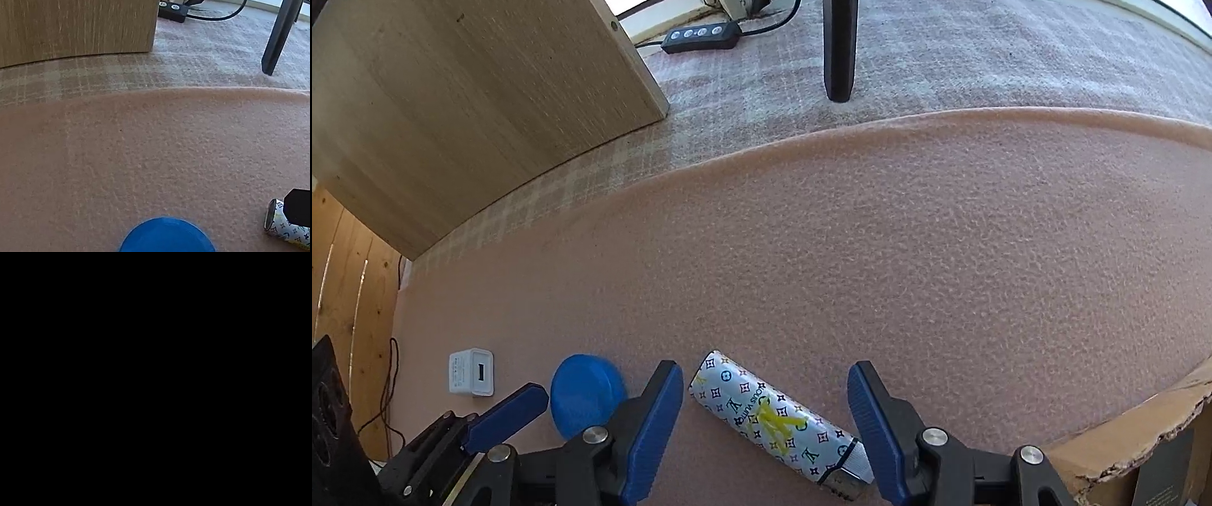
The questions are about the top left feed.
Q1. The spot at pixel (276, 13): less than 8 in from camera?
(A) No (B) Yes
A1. A

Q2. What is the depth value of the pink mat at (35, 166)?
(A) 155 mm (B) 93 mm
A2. A

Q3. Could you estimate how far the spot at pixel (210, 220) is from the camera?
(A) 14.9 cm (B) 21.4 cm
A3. A

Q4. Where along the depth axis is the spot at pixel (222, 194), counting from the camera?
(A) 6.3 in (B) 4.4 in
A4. A

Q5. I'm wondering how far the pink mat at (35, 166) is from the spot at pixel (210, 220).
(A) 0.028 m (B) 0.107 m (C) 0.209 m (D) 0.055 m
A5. B

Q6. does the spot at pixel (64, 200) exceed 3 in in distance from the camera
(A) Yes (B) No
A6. A

